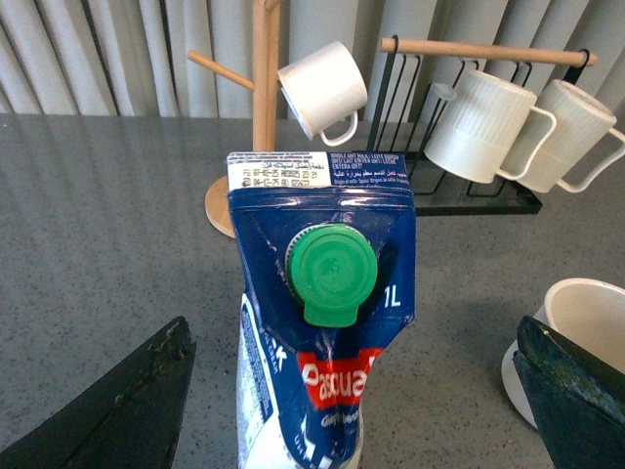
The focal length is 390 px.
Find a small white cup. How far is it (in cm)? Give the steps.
Position in the image: (479, 127)
Opposite edges: (446, 109), (534, 154)
Size in the image = √((534 − 446)² + (154 − 109)²) = 99 px
True size ≈ 10.7 cm
Depth = focal length × true size / size in the image = 390 × 10.7 / 99 = 42.2 cm
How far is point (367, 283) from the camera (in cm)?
13.1
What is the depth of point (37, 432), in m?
0.063
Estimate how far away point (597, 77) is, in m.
0.666
